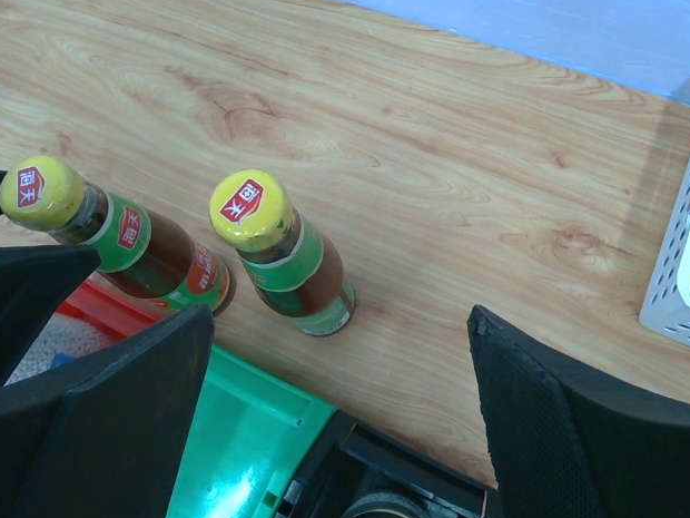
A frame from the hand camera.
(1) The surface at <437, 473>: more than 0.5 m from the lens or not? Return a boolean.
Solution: false
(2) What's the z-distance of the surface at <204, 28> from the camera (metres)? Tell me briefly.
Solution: Maybe 0.469 m.
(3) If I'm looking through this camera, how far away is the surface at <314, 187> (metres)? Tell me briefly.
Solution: About 0.402 m.
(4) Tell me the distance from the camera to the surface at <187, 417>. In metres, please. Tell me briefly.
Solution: Estimated at 0.131 m.
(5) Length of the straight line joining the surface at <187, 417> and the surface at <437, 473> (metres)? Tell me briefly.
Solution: Just about 0.211 m.
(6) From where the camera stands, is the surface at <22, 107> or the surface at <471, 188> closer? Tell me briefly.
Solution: The surface at <471, 188>, I think.
